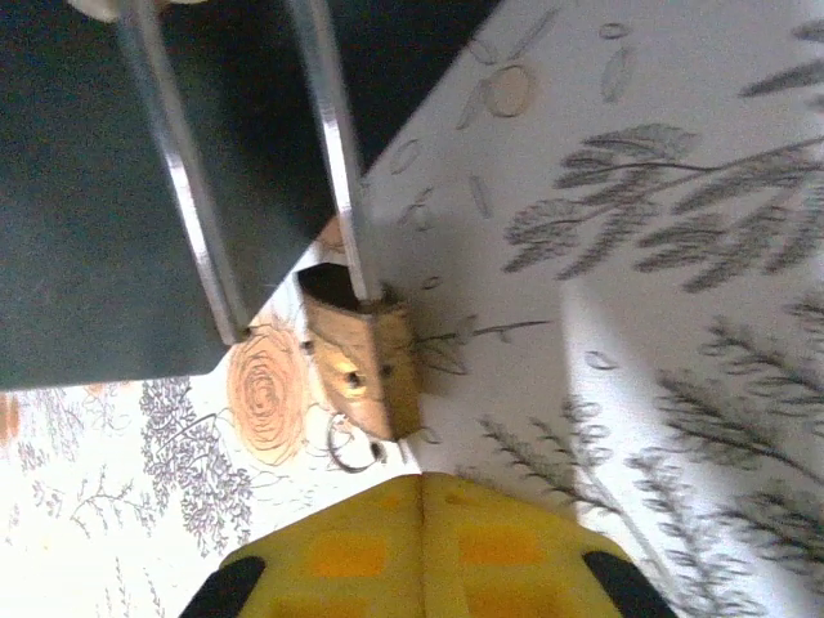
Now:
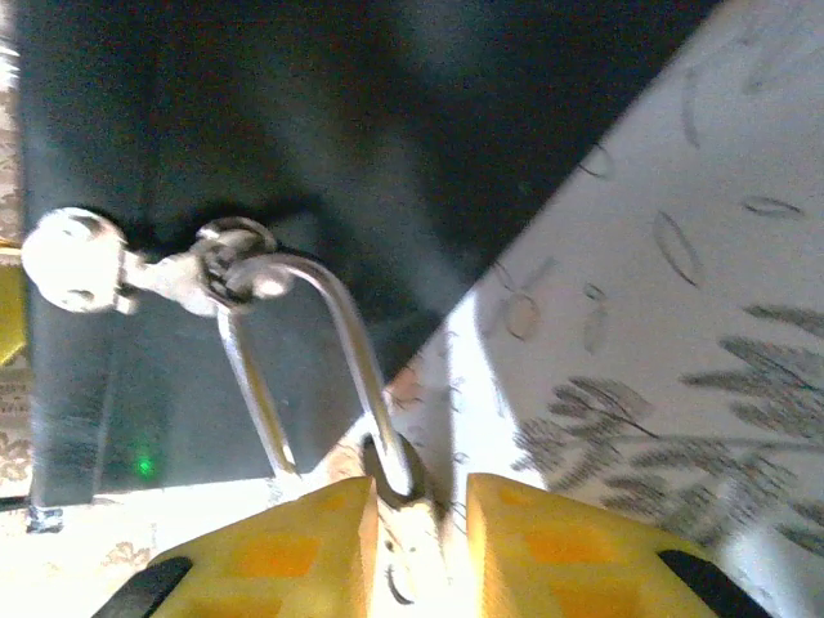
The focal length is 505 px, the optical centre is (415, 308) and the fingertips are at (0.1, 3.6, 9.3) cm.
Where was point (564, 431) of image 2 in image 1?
[578, 204]
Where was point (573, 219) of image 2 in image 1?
out of view
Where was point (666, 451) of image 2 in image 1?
[722, 182]
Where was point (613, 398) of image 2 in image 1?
[646, 144]
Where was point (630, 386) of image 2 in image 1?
[670, 124]
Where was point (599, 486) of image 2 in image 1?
[629, 250]
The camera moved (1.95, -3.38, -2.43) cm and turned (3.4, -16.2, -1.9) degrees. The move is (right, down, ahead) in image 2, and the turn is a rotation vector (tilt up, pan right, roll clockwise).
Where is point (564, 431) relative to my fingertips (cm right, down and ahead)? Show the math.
Same point in image 1: (578, 204)
Lens distortion: small
With the camera's turn undone = (578, 204) rotated by (-3.4, 16.2, 1.9) degrees = (757, 231)
Parallax in y = 231 - 431 = -200 px
Pixels from centre = 231 - 308 = -77 px
Depth = (focal length · move down - pixels from centre · move ahead) / parallax = (505 · (-3.38) - (-77) · (-2.43)) / (-200) = (-1706.9 - 187.11) / (-200) = -1894.01 / (-200) = 9.5 cm
Right of the camera = (x - centre x) · depth / focal length = (564 - 415) · 9.5 / 505 = 2.8 cm
Down from the camera = (y - centre y) · depth / focal length = (431 - 308) · 9.5 / 505 = 2.3 cm
From the fingertips = (right, down, depth) - fingertips = (2.8, 2.3, 9.5) - (0.1, 3.6, 9.3) = (2.7, -1.3, 0.2) cm
Between the fingers? maybe
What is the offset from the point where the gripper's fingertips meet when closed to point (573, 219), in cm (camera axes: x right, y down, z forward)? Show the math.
Same point in image 1: out of view, so can't triangulate
Depth by eye ≈ 9.6 cm
Right of the camera = (x - centre x) · depth / focal length = (573 - 415) · 9.6 / 505 = 3.0 cm
Down from the camera = (y - centre y) · depth / focal length = (219 - 308) · 9.6 / 505 = -1.7 cm
From the fingertips = (right, down, depth) - fingertips = (3.0, -1.7, 9.6) - (0.1, 3.6, 9.3) = (2.9, -5.3, 0.3) cm
Between the fingers? no
